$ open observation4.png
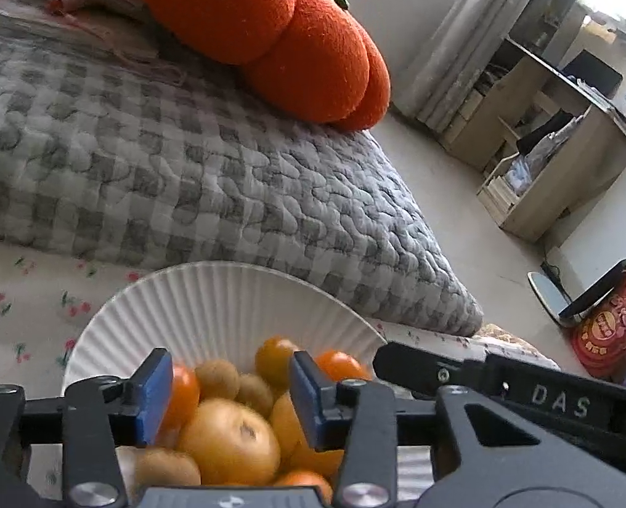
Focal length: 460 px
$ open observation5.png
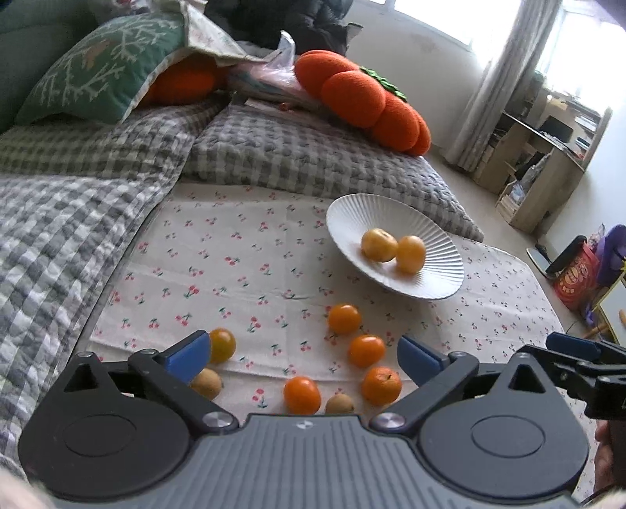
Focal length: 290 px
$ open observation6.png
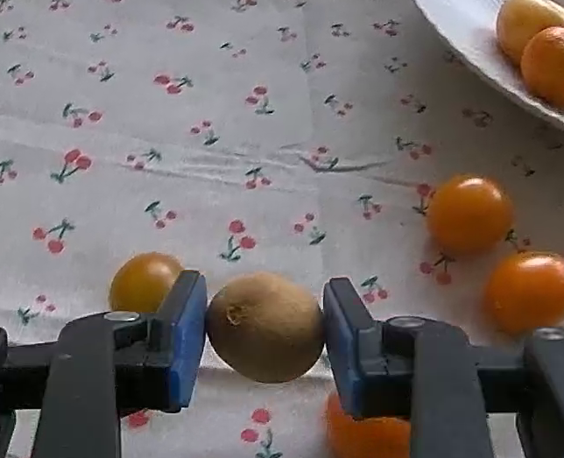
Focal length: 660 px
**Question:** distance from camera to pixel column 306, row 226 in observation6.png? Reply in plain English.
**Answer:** 264 mm, roughly.

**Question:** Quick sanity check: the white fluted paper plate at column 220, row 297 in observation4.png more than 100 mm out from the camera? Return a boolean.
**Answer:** true

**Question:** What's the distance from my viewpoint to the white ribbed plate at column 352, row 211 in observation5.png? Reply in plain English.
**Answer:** It's roughly 424 mm from the lens.

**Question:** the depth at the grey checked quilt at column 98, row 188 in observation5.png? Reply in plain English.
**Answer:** I'd say 291 mm.

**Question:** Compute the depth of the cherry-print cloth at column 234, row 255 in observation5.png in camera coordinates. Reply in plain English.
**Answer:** Looks like 349 mm.

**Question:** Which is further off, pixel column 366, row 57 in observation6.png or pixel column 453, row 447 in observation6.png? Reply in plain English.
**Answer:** Looks like pixel column 366, row 57 in observation6.png.

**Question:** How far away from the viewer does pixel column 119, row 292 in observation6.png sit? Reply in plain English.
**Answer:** Maybe 210 mm.

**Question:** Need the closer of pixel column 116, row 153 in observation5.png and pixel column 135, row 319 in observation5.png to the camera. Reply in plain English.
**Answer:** Pixel column 135, row 319 in observation5.png is closest.

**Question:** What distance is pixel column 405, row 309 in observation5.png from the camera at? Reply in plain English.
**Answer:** 356 mm from the camera.

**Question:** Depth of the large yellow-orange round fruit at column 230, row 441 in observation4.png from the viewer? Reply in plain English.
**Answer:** It's roughly 189 mm from the lens.

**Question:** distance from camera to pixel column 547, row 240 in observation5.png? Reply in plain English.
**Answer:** Maybe 1578 mm.

